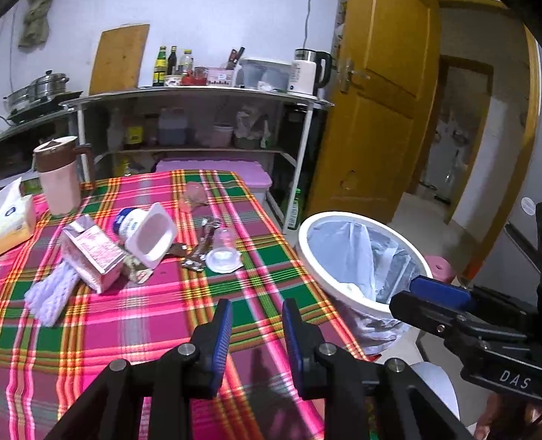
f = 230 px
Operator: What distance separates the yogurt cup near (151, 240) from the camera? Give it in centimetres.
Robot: approx. 24.3cm
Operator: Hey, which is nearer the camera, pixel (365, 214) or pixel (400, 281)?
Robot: pixel (400, 281)
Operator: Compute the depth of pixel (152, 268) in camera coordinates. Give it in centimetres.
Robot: approx. 24.1cm
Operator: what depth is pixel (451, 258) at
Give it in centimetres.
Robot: approx. 142.8cm
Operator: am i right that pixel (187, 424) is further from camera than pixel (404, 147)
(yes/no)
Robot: no
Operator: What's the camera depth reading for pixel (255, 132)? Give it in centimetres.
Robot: approx. 120.7cm
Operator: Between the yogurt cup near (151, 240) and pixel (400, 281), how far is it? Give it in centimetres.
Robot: approx. 42.5cm
